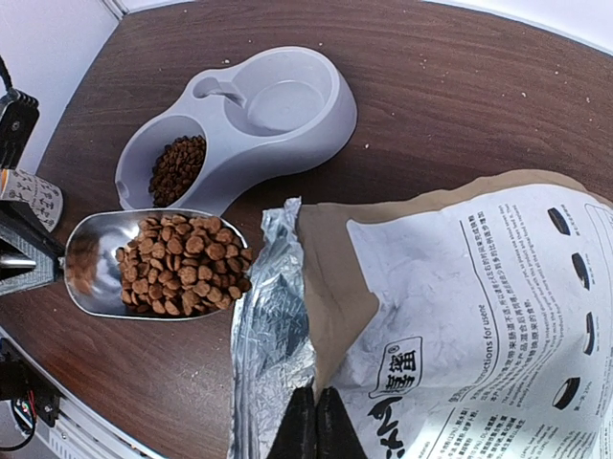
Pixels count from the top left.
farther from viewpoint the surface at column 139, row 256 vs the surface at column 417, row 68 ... the surface at column 417, row 68
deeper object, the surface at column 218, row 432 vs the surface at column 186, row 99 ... the surface at column 186, row 99
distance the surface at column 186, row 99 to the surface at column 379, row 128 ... 23cm
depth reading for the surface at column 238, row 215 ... 35cm
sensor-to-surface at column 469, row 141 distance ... 33cm
